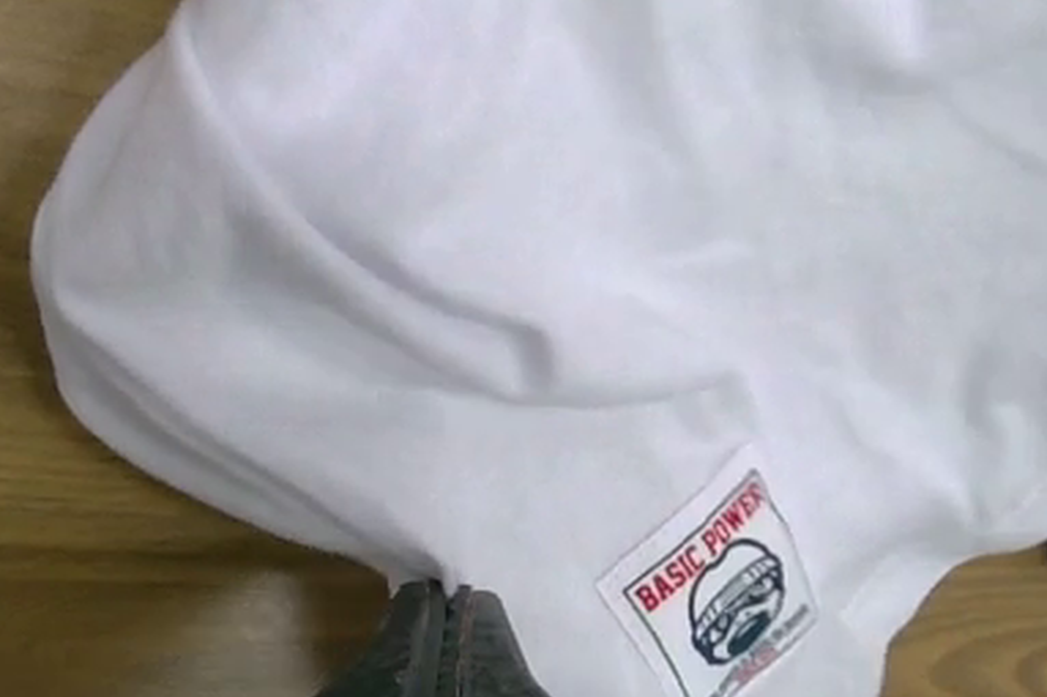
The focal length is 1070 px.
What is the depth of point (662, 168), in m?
0.17
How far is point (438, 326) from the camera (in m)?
0.15
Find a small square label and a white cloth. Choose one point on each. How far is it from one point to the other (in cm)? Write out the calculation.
Small square label: at (714, 599), depth ≈ 19.6 cm
White cloth: at (575, 192), depth ≈ 16.3 cm
Gap in the image plane ≈ 7.1 cm
Depth gap = 19.6 - 16.3 = 3.3 cm
Straight-line distance = sqrt(gap in the image plane^2 + depth gap^2) = sqrt(7.1^2 + 3.3^2) = 7.8 cm
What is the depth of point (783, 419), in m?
0.20
